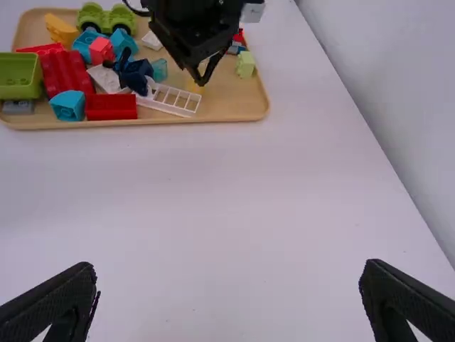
Ignore everything else; how wide is the plain red block near x=111, y=107?
Answer:
It measures about 35 millimetres.
Quick check: how far is the pale green block near x=245, y=64 from the red ribbed block near x=66, y=73?
Answer:
Straight line: 268 millimetres.
Actual length of the plain red block near x=111, y=107, please.
Answer:
Looks like 65 millimetres.
What's the depth of the pale green block near x=245, y=64 in this frame?
Answer:
About 462 millimetres from the camera.
